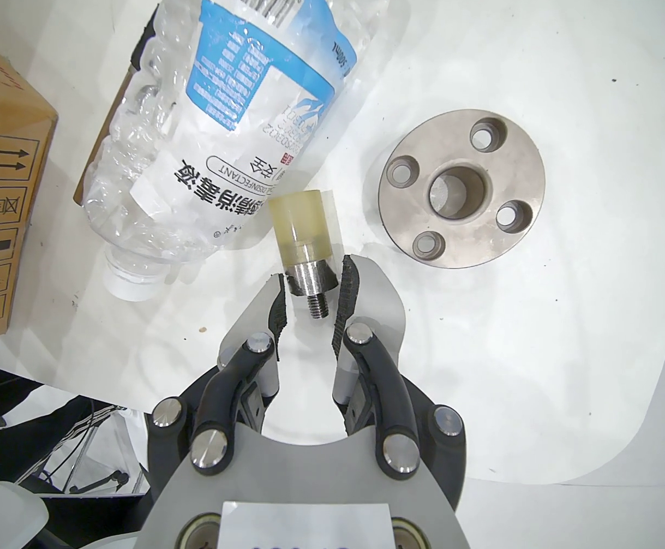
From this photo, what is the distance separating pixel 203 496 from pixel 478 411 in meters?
0.15

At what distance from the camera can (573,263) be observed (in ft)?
0.40

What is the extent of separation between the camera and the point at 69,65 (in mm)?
145

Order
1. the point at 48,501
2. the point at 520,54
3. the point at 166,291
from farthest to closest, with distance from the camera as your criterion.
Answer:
the point at 48,501
the point at 166,291
the point at 520,54

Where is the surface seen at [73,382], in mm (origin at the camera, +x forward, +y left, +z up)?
(217, 242, -101)

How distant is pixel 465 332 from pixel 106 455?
6.100ft

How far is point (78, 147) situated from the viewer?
15.9 centimetres

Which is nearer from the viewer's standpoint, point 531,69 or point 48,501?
point 531,69

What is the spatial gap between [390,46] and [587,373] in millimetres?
186

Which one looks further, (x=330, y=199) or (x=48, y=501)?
(x=48, y=501)

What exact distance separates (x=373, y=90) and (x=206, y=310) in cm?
15.9

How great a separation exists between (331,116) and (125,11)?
0.15m

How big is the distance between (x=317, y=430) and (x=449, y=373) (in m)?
0.09

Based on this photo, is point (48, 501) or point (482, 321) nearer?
point (482, 321)

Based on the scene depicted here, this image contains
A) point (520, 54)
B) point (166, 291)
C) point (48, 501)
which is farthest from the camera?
point (48, 501)

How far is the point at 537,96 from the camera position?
108mm

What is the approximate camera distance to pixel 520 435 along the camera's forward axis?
14.3 centimetres

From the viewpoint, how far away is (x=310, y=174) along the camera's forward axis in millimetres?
133

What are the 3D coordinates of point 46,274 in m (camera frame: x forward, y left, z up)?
(0.193, 0.241, 0.000)

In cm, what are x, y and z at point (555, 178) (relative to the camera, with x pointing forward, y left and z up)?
(11.4, -9.9, 4.3)

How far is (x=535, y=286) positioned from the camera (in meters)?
0.13

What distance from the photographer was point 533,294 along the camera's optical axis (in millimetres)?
127

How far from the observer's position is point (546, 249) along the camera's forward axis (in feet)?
0.40
